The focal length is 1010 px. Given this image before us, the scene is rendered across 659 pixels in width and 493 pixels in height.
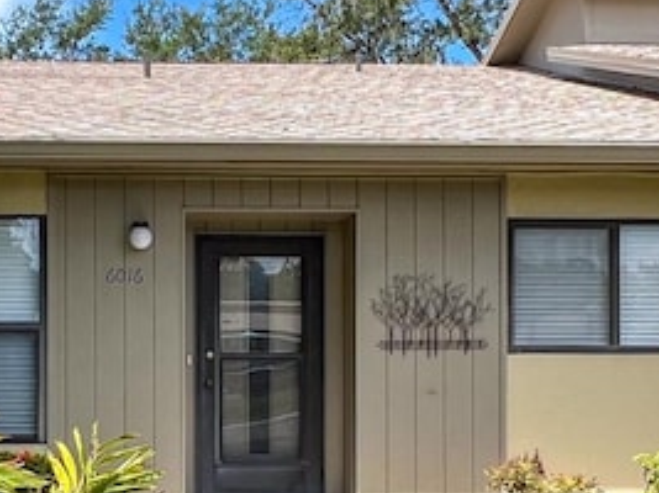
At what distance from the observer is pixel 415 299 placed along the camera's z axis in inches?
290

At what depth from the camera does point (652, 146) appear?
7035 millimetres

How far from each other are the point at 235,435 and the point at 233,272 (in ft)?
4.10

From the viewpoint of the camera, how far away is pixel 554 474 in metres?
7.36

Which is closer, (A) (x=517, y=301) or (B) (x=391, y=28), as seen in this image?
(A) (x=517, y=301)

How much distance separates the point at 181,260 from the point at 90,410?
4.10 feet

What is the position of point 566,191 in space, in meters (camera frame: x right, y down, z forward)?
(1.71, -0.39, 7.56)

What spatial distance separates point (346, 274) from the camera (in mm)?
7686

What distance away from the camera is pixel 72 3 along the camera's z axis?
2464 centimetres

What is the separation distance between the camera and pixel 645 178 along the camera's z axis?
7590 millimetres

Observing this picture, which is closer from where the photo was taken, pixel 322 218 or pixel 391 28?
pixel 322 218

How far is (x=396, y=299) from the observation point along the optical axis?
24.1 feet

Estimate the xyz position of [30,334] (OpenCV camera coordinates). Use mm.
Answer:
(-2111, 618, 7007)

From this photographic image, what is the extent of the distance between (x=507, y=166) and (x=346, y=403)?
6.87ft

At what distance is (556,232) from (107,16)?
19560 mm

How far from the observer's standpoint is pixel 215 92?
30.1 ft

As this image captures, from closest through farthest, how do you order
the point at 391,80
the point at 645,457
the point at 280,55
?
the point at 645,457 → the point at 391,80 → the point at 280,55

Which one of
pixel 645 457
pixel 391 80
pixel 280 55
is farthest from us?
pixel 280 55

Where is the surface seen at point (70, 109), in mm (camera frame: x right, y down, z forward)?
(-2047, -1074, 7973)

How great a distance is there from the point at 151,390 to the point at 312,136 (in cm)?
210

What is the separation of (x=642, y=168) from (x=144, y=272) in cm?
359

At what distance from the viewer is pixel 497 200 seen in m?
7.47

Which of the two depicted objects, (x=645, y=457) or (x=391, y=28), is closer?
(x=645, y=457)
